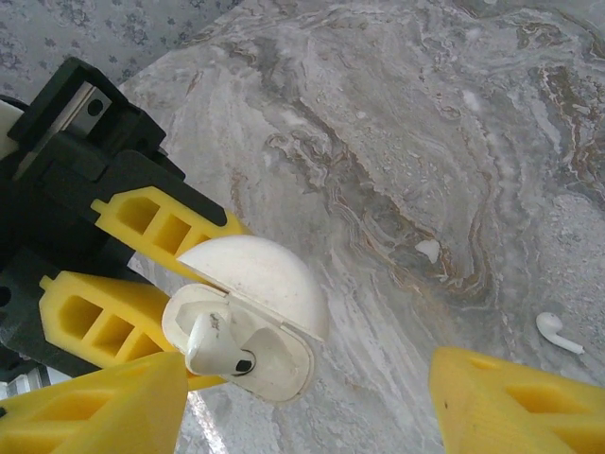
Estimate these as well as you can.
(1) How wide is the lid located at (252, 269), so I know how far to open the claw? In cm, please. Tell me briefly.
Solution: Looks like 1.7 centimetres.
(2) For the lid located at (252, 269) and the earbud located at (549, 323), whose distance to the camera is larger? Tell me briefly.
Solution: The earbud lies farther out.
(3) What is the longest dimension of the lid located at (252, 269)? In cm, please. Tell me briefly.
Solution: I make the lid located at (252, 269) about 3.7 centimetres.
